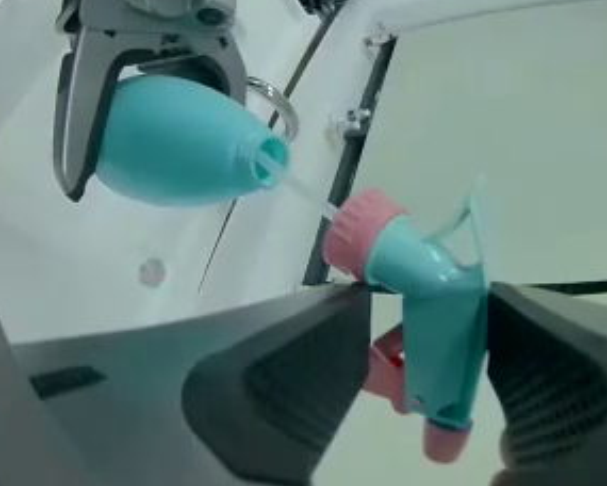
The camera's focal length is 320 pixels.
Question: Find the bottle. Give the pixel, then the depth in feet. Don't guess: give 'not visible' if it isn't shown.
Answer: (x=175, y=156), 0.5 ft

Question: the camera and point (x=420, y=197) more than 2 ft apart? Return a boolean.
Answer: true

